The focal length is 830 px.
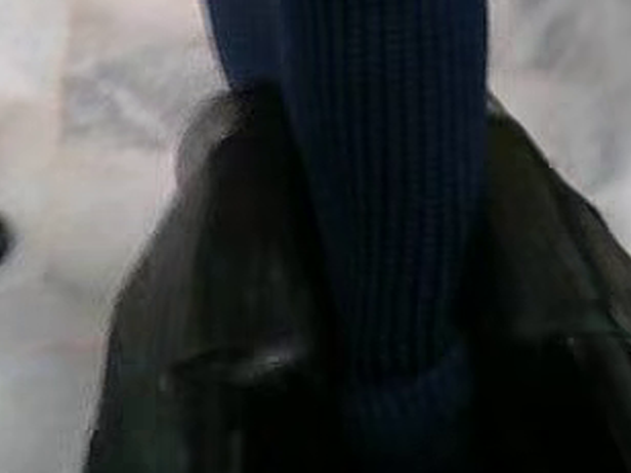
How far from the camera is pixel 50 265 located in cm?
81.8

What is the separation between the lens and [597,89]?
0.933 metres

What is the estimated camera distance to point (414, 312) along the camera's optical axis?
0.063m

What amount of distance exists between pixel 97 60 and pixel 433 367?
87.3 centimetres

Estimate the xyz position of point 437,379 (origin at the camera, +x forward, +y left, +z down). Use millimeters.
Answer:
(62, -9, 10)

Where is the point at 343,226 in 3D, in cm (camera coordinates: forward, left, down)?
(6.2, -0.2, -0.1)

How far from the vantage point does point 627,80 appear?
3.080 ft

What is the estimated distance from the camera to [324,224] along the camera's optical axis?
0.063 m

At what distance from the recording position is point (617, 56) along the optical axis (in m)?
0.944

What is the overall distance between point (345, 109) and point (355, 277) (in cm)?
1.3

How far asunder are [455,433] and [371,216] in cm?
1.7

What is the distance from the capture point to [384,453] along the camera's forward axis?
0.207ft

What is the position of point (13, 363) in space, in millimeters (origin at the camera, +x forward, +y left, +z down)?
(790, 284, 118)

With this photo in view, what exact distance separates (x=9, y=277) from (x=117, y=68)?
0.810 ft

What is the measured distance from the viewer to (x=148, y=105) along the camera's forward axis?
0.873 m

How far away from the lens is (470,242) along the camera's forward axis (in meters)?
0.064
